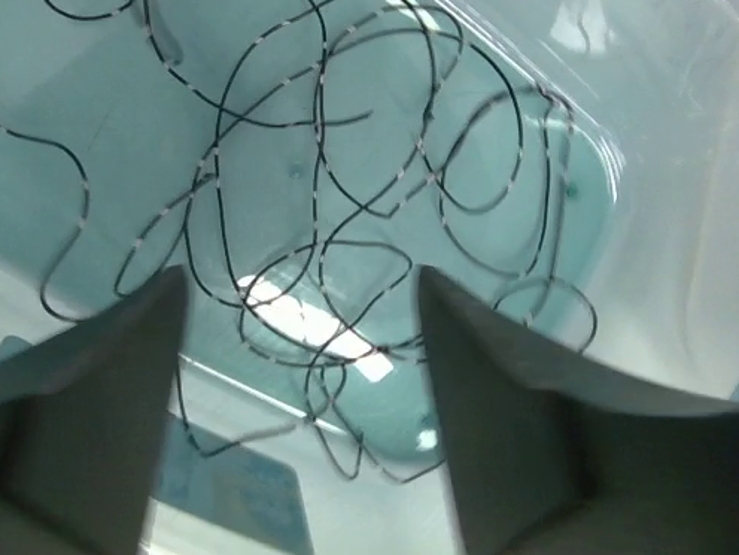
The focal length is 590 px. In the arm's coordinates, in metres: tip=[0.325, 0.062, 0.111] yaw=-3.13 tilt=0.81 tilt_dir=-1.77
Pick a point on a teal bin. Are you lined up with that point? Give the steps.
Teal bin: at (660, 69)
Where the gripper would land if lowered straight down: (236, 233)
Offset right in the picture ≈ 0.188 m
Offset up in the picture ≈ 0.072 m
Picture right, in the arm's axes = (cos(yaw), sin(yaw)) = (cos(-3.13), sin(-3.13)) = (-1.000, -0.012)
Picture up, in the arm's axes = (-sin(yaw), cos(yaw)) = (0.012, -1.000)
Move = offset right × picture right + offset up × picture up = 0.188 × (-1.000, -0.012) + 0.072 × (0.012, -1.000) = (-0.187, -0.074) m
Goal = tip + move = (0.325, 0.062) + (-0.187, -0.074) = (0.138, -0.012) m
Length of the move = √((-0.187)² + (-0.074)²) = 0.201 m
Lined up (within 0.02 m)? 0.201 ≥ 0.02, so no
